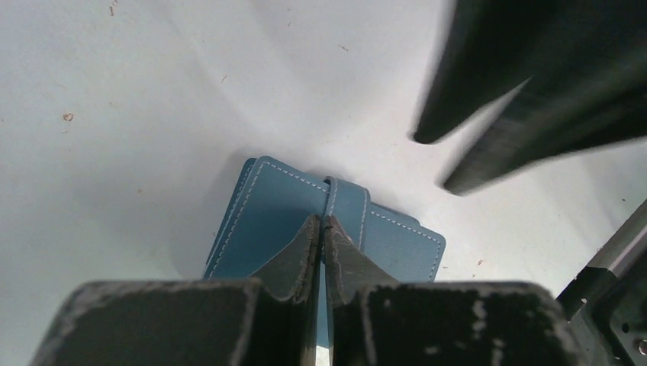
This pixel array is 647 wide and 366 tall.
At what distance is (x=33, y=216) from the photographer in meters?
0.145

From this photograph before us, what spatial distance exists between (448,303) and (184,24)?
0.186 metres

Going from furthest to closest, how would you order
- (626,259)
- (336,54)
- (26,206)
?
(626,259)
(336,54)
(26,206)

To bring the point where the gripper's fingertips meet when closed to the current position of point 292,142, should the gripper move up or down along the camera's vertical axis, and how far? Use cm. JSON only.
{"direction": "up", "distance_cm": 4.0}

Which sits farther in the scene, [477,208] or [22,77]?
[477,208]

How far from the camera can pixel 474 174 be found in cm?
9.4

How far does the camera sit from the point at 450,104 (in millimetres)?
106

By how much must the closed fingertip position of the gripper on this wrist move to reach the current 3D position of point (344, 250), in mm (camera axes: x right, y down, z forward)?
(7, 2, -50)

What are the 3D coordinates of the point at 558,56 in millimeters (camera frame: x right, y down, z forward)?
(47, -26, 65)

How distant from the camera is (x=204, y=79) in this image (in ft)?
0.552

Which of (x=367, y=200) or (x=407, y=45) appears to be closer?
(x=367, y=200)

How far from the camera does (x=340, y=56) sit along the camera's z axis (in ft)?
0.621

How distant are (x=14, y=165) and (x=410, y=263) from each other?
0.187 m

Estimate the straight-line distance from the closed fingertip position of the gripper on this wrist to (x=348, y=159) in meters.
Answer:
0.050

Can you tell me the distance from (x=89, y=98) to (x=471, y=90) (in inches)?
6.56

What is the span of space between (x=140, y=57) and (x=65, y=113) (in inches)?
1.68

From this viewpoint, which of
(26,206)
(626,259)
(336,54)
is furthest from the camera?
(626,259)

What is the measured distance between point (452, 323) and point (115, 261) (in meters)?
0.165

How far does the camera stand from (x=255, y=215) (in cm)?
14.5

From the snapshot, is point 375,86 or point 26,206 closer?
point 26,206

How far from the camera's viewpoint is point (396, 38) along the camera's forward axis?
0.200m

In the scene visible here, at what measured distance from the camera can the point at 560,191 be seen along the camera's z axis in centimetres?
22.4

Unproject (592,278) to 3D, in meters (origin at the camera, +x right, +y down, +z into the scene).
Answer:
(0.184, 0.065, 0.223)

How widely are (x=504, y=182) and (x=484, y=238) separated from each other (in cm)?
4.0

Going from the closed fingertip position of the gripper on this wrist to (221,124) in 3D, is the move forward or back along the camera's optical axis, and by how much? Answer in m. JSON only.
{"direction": "forward", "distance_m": 0.020}

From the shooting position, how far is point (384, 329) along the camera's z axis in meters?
0.030

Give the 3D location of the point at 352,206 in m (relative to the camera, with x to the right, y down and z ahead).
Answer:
(0.013, 0.011, 0.158)
